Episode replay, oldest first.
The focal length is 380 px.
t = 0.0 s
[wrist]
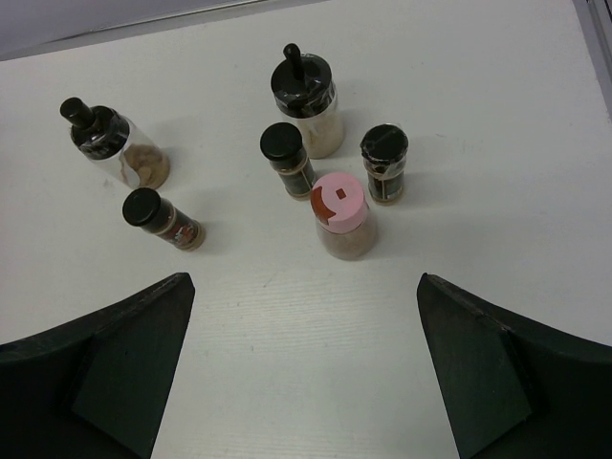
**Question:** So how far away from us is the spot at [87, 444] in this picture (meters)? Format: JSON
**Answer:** {"value_m": 0.080}

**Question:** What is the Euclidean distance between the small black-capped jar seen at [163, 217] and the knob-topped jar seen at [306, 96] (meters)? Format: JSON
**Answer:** {"value_m": 0.183}

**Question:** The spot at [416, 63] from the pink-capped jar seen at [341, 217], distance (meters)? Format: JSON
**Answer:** {"value_m": 0.275}

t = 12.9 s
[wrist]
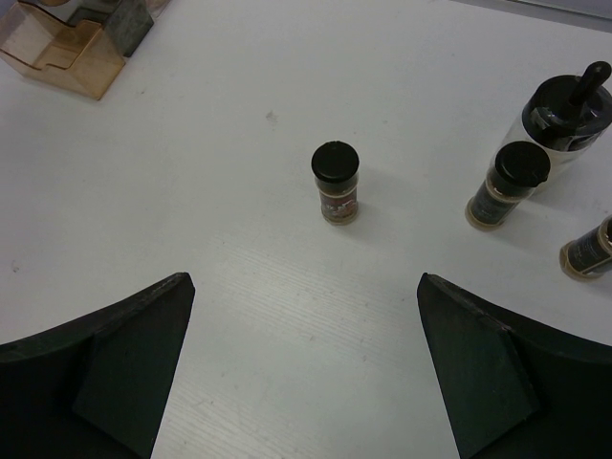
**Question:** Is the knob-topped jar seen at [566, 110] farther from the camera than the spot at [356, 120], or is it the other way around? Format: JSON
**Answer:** {"value": "spot at [356, 120]"}

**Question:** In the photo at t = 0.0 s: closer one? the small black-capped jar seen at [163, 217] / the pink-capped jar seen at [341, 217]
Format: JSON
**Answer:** {"value": "pink-capped jar"}

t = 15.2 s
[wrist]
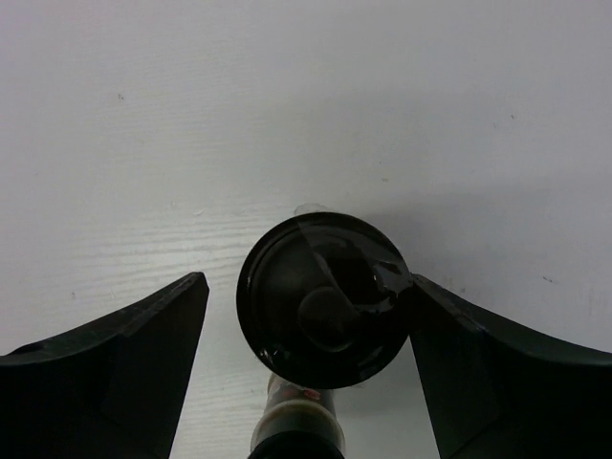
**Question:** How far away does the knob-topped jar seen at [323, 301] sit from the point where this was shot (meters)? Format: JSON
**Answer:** {"value_m": 0.120}

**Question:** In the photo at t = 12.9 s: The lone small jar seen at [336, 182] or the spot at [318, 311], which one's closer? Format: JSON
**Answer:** {"value": "lone small jar seen at [336, 182]"}

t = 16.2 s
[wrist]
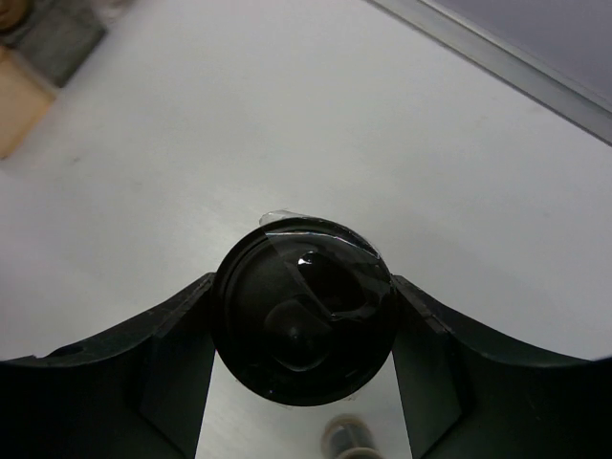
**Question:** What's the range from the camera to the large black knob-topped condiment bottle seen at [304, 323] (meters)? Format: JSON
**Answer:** {"value_m": 0.116}

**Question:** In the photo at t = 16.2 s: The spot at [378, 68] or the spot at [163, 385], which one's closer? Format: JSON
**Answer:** {"value": "spot at [163, 385]"}

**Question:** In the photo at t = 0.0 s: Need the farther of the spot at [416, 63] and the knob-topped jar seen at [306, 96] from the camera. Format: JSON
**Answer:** {"value": "spot at [416, 63]"}

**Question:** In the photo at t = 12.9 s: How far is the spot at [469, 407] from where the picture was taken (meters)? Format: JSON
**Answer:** {"value_m": 0.101}

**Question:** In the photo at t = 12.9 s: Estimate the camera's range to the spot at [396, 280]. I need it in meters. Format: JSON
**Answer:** {"value_m": 0.378}

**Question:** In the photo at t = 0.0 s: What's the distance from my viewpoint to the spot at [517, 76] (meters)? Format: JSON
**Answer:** {"value_m": 0.438}

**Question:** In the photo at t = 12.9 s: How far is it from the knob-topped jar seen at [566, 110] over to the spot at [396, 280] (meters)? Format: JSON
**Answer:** {"value_m": 0.204}

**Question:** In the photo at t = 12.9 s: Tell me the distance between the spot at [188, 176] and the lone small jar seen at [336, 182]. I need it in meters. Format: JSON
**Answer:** {"value_m": 0.217}

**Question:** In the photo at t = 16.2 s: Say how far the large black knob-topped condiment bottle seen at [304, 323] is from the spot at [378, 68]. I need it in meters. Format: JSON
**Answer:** {"value_m": 0.301}

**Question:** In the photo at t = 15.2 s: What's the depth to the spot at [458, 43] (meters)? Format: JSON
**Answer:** {"value_m": 0.242}

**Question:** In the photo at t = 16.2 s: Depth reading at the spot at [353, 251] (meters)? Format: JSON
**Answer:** {"value_m": 0.118}

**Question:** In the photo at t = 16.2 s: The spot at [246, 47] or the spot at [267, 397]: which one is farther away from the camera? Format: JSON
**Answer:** {"value": "spot at [246, 47]"}

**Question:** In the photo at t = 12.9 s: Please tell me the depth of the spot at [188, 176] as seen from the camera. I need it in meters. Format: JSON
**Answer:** {"value_m": 0.455}

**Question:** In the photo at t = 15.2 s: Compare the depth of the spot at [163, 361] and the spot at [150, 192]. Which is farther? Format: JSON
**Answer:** {"value": "spot at [150, 192]"}

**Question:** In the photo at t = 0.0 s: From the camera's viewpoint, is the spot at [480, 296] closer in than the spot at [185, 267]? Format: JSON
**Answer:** {"value": true}

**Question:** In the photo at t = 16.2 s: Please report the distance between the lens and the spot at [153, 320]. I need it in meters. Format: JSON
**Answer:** {"value_m": 0.094}

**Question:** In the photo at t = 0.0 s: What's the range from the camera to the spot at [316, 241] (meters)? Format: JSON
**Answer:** {"value_m": 0.425}

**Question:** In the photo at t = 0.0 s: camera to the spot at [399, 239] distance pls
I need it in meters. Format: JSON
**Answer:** {"value_m": 0.407}

